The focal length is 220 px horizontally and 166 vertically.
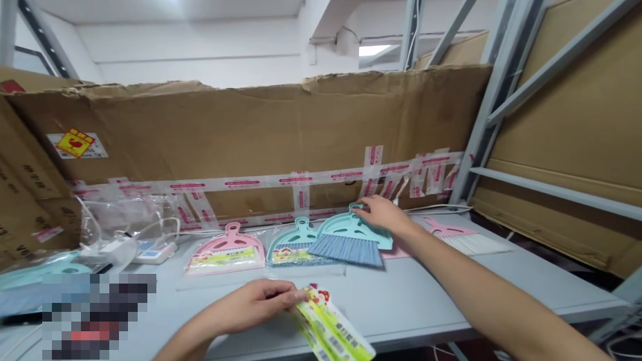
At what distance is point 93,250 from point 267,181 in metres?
0.45

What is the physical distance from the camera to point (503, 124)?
598 mm

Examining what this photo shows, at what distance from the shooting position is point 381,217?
0.49 meters

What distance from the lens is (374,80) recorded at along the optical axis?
488mm

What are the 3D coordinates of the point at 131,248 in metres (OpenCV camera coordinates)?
(-0.415, 0.197, 0.428)

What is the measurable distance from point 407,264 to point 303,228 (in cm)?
26.4

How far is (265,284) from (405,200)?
1.703 ft

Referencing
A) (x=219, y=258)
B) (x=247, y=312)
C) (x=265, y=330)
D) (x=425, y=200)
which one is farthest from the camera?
(x=425, y=200)

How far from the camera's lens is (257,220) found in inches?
24.55

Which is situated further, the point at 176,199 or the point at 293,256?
the point at 176,199

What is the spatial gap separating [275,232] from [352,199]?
9.92 inches

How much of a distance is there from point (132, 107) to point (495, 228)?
942mm

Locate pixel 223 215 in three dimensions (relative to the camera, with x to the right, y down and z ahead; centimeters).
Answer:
(-27.7, 13.1, 59.1)

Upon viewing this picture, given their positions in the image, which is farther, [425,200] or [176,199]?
[425,200]

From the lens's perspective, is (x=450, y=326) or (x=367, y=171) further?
(x=367, y=171)

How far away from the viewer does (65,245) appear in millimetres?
500

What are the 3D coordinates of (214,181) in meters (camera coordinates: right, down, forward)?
(-0.261, 0.002, 0.519)

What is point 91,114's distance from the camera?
0.41m

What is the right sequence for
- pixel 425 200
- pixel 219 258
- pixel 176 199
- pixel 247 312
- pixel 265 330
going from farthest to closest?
pixel 425 200 > pixel 176 199 > pixel 219 258 > pixel 265 330 > pixel 247 312

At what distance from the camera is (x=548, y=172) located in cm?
53.2

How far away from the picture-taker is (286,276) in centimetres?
41.5

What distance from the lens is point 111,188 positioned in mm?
497

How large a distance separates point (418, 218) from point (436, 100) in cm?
40.1
